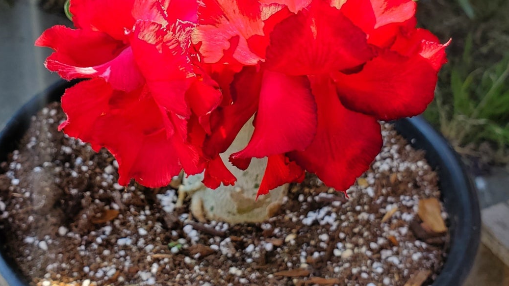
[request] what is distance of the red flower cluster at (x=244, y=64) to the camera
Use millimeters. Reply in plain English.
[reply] The red flower cluster at (x=244, y=64) appears at a camera distance of 370 mm.
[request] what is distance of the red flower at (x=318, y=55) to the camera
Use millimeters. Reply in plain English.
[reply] The red flower at (x=318, y=55) appears at a camera distance of 361 mm.
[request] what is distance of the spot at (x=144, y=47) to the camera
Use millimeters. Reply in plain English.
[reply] The spot at (x=144, y=47) appears at a camera distance of 370 mm.
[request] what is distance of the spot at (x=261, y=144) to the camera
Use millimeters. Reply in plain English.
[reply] The spot at (x=261, y=144) appears at a camera distance of 367 mm.
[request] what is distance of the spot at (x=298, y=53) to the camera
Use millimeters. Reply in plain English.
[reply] The spot at (x=298, y=53) appears at a camera distance of 360 mm.
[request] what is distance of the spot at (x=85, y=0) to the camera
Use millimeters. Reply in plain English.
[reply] The spot at (x=85, y=0) appears at a camera distance of 409 mm.
